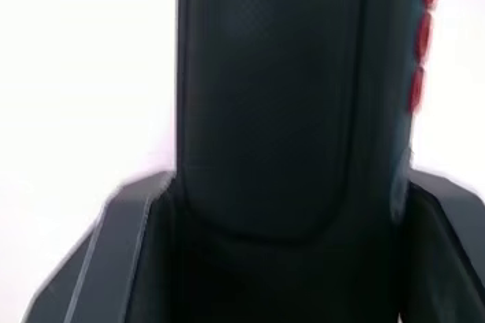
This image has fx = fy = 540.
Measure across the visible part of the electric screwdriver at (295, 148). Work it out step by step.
Physical span ~ 3.3 cm
Edge pixels: (177, 145), (408, 151)
Span in the image = sqrt((408 - 177)**2 + (151 - 145)**2) = 231 px
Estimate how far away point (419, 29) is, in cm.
6.9
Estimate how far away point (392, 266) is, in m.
0.08
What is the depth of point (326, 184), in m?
0.07
